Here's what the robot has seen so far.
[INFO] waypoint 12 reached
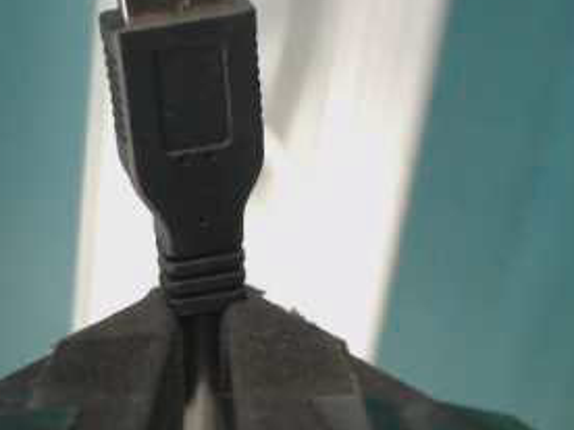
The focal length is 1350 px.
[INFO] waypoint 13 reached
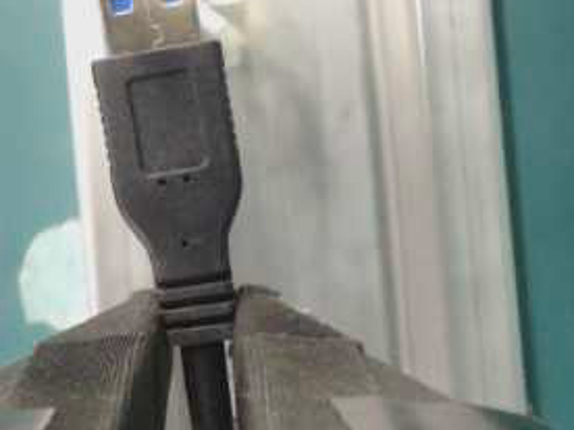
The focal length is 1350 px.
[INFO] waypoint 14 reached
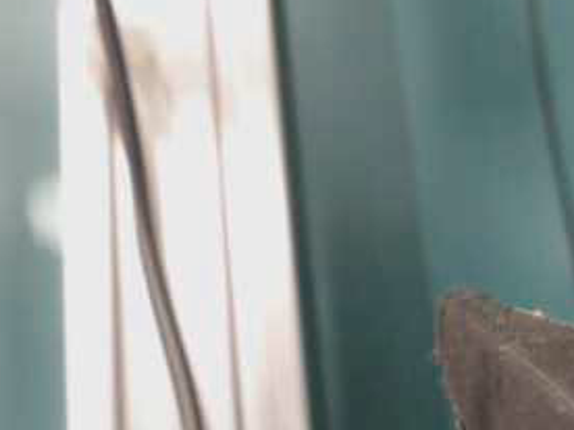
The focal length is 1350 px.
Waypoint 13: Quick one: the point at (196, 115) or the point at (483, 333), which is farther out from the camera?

the point at (483, 333)

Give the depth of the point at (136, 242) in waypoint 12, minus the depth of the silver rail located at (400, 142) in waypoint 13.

3.7 inches

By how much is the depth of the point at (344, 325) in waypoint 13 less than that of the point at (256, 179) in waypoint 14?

7.3 inches

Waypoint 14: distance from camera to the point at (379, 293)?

roughly 15.3 inches

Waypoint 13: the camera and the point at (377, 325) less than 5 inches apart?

no

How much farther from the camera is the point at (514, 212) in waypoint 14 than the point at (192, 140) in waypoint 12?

10.1 inches

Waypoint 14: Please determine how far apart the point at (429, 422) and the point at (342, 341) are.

roughly 1.3 inches

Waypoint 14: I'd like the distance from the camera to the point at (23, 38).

roughly 16.3 inches

